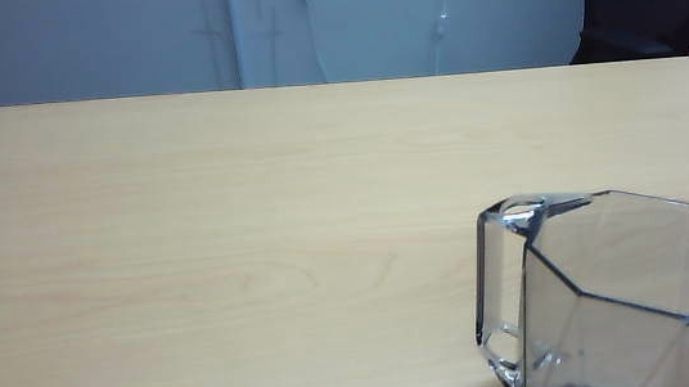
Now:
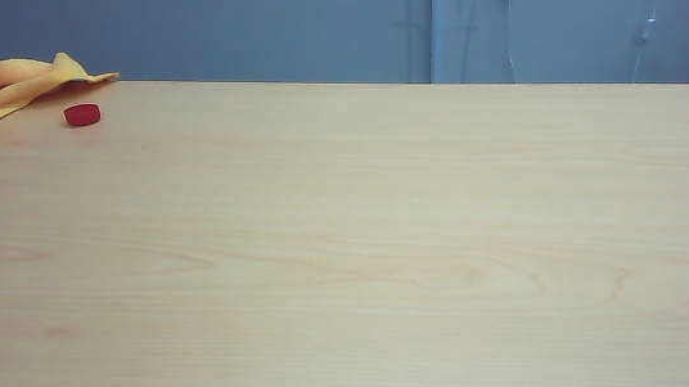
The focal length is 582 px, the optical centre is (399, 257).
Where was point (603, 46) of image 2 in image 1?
[404, 43]
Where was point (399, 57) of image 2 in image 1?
[204, 66]
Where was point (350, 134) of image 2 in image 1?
[121, 152]
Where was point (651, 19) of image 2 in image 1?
[443, 16]
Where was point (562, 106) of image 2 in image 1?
[343, 104]
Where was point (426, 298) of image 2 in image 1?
[197, 313]
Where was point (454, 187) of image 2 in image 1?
[233, 195]
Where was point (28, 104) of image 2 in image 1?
out of view
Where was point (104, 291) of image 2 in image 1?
out of view
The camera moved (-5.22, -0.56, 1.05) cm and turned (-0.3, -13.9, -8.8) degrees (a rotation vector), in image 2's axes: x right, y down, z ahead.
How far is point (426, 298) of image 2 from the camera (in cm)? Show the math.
Same point in image 1: (197, 313)
Lens distortion: small
With the camera's turn undone = (197, 313) rotated by (0.3, 13.9, 8.8) degrees = (340, 288)
Parallax in x = 340 - 426 = -86 px
Pixels from centre = 340 - 399 = -59 px
Depth = (focal length * move right - pixels from centre * move ahead) / parallax = (582 * (-5.22) - (-59) * 1.05) / (-86) = (-3038.04 - (-61.95)) / (-86) = -2976.09 / (-86) = 34.6 cm
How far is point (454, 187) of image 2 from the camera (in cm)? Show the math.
Same point in image 1: (233, 195)
Lens distortion: small
With the camera's turn undone = (233, 195) rotated by (0.3, 13.9, 8.8) degrees = (389, 181)
Parallax in x = 389 - 454 = -65 px
Pixels from centre = 389 - 399 = -10 px
Depth = (focal length * move right - pixels from centre * move ahead) / parallax = (582 * (-5.22) - (-10) * 1.05) / (-65) = (-3038.04 - (-10.5)) / (-65) = -3027.54 / (-65) = 46.6 cm
